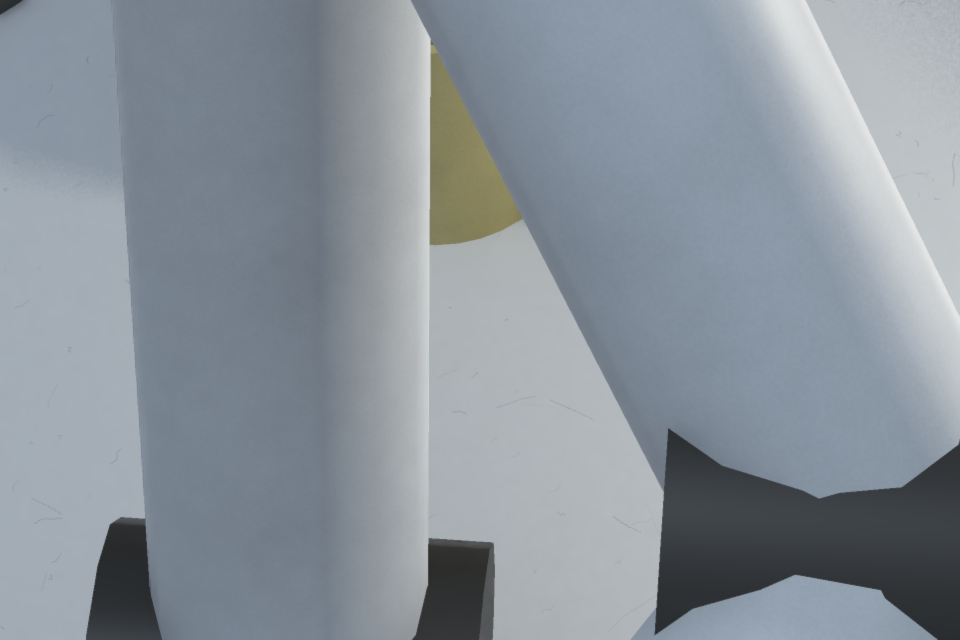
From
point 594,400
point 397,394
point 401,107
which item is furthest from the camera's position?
point 594,400

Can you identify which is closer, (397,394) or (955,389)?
(955,389)

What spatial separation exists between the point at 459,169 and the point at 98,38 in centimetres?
14.1

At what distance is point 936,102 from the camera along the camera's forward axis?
123.8cm

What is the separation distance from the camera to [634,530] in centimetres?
114.9

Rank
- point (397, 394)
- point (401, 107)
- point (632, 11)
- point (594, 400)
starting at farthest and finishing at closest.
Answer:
1. point (594, 400)
2. point (397, 394)
3. point (401, 107)
4. point (632, 11)

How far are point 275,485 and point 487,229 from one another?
0.312 meters

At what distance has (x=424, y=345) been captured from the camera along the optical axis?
2.999 ft

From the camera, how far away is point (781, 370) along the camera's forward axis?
29.75 inches

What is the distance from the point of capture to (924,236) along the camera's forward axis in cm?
120.9

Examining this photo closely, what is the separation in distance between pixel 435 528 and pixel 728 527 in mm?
393

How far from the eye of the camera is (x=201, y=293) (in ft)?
2.850

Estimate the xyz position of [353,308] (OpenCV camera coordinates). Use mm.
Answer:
(-27, -2, 874)

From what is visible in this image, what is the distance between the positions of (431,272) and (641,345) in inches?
17.36

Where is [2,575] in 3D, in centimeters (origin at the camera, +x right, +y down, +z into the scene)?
(-13.4, 7.2, 114.1)

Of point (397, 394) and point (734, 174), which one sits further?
point (397, 394)

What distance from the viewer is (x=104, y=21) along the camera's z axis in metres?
1.258

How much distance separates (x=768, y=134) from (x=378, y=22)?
0.355 ft

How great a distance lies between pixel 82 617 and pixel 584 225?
1.349 feet

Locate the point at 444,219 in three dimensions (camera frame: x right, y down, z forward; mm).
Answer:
(-10, -30, 1197)

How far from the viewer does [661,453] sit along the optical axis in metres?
0.777

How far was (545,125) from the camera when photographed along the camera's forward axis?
74.9 cm
